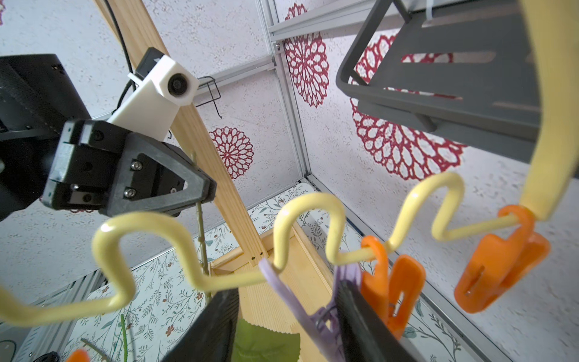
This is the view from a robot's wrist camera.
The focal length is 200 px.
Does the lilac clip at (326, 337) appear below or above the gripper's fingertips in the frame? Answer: below
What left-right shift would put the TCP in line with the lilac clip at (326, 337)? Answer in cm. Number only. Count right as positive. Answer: 1.7
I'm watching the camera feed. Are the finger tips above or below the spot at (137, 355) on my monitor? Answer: above
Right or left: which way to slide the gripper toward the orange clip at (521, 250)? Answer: right
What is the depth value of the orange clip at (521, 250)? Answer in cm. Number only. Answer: 10.5
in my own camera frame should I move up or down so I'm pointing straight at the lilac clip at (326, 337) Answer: down
